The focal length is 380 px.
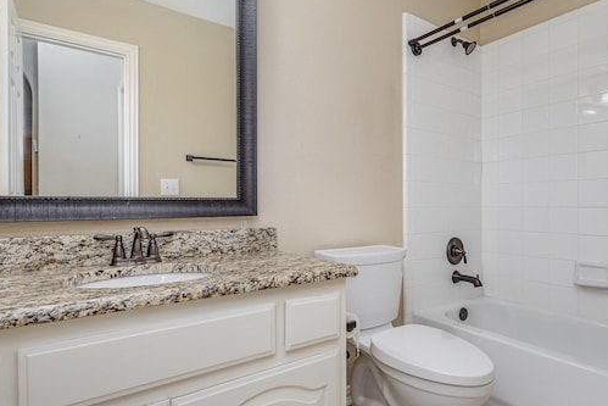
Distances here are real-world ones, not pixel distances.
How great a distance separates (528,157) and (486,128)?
0.34 meters

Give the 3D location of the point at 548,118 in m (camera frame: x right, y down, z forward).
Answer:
(1.42, -0.49, 2.12)

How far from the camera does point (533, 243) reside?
2192 mm

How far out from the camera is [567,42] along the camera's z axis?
2.05m

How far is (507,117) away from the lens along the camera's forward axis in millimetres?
2321

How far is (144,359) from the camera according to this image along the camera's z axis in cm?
82

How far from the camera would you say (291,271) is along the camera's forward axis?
105cm

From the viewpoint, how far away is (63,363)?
74cm

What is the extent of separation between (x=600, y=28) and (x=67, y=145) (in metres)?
2.51

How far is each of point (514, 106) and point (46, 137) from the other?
2390 millimetres

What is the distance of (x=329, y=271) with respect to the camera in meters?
1.09

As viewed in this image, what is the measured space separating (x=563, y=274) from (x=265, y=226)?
1723 millimetres

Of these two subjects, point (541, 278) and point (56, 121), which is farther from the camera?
point (541, 278)

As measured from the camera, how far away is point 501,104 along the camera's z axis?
2.35 m

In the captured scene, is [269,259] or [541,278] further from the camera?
[541,278]

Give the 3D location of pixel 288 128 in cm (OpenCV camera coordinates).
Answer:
(-7, -32, 165)

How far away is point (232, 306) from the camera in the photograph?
939 millimetres

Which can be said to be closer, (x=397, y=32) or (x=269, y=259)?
(x=269, y=259)

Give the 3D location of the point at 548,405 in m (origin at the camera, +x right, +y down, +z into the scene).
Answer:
(1.00, 0.83, 1.48)

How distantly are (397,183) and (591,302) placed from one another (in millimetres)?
1217

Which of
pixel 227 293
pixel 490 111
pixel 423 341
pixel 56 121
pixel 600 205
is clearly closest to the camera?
pixel 227 293

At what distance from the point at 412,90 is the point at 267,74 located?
35.2 inches

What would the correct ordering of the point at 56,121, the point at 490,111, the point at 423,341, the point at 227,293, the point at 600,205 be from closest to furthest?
the point at 227,293, the point at 56,121, the point at 423,341, the point at 600,205, the point at 490,111
